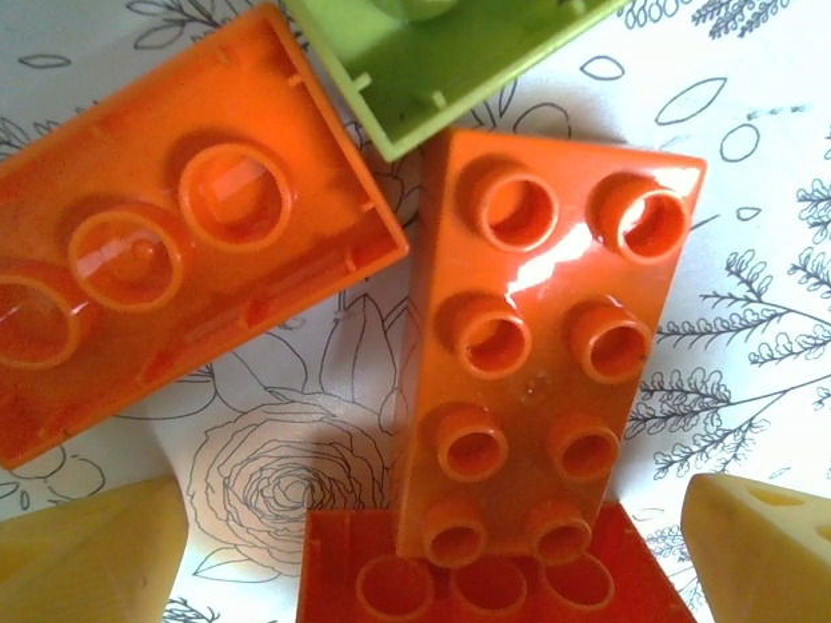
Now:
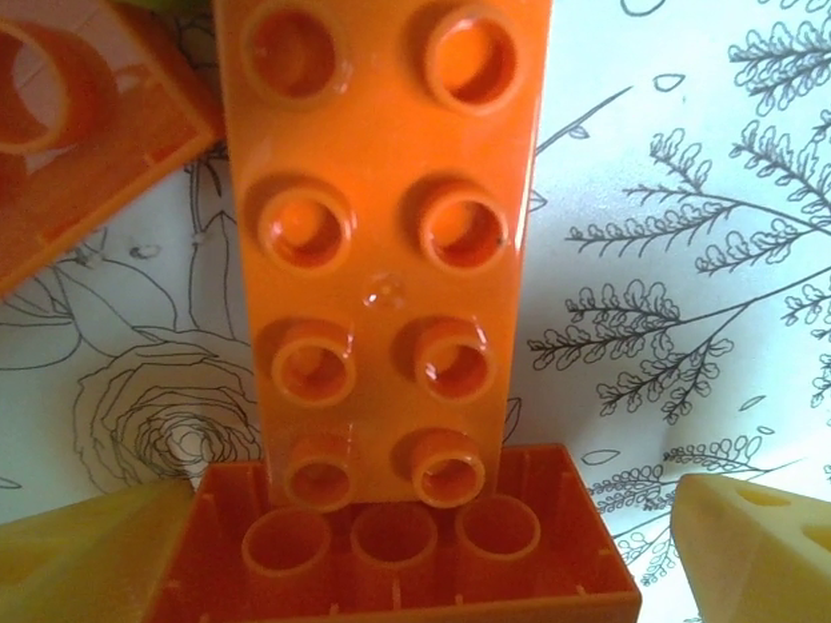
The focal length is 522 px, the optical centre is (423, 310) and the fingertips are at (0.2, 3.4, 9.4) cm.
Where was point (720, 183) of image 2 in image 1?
[777, 294]
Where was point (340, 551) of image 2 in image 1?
[440, 597]
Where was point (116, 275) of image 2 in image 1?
[261, 342]
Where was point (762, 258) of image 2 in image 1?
[802, 354]
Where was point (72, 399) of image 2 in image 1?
[195, 447]
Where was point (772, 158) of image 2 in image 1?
[820, 276]
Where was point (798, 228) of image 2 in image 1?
out of view
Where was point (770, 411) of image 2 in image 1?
[793, 480]
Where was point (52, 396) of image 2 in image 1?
[178, 444]
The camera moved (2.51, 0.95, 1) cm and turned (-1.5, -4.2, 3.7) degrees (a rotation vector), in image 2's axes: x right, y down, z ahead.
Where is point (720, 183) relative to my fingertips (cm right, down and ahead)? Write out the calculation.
Same point in image 1: (777, 294)
Lens distortion: small
With the camera's turn undone = (777, 294) rotated by (1.5, 4.2, -3.7) degrees = (834, 254)
Parallax in x = 834 − 720 = 114 px
Pixels from centre = 834 − 423 = 411 px
Depth = (focal length × move right − pixels from centre × move ahead) / parallax = (522 × 2.51 − 411 × 1) / 114 = (1310.22 − 411) / 114 = 899.22 / 114 = 7.9 cm
Right of the camera = (x − centre x) × depth / focal length = (720 − 423) × 7.9 / 522 = 4.5 cm
Down from the camera = (y − centre y) × depth / focal length = (183 − 310) × 7.9 / 522 = -1.9 cm
Offset = (right, down, depth) − fingertips = (4.5, -1.9, 7.9) − (0.2, 3.4, 9.4) = (4.3, -5.3, -1.5) cm
Between the fingers? no
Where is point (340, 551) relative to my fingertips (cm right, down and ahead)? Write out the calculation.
Same point in image 1: (440, 597)
Lens distortion: small
With the camera's turn undone = (440, 597) rotated by (1.5, 4.2, -3.7) degrees = (496, 578)
Parallax in x = 496 − 340 = 156 px
Pixels from centre = 496 − 423 = 73 px
Depth = (focal length × move right − pixels from centre × move ahead) / parallax = (522 × 2.51 − 73 × 1) / 156 = (1310.22 − 73) / 156 = 1237.22 / 156 = 7.9 cm
Right of the camera = (x − centre x) × depth / focal length = (340 − 423) × 7.9 / 522 = -1.3 cm
Down from the camera = (y − centre y) × depth / focal length = (551 − 310) × 7.9 / 522 = 3.6 cm
Offset = (right, down, depth) − fingertips = (-1.3, 3.6, 7.9) − (0.2, 3.4, 9.4) = (-1.5, 0.2, -1.5) cm
Between the fingers? yes
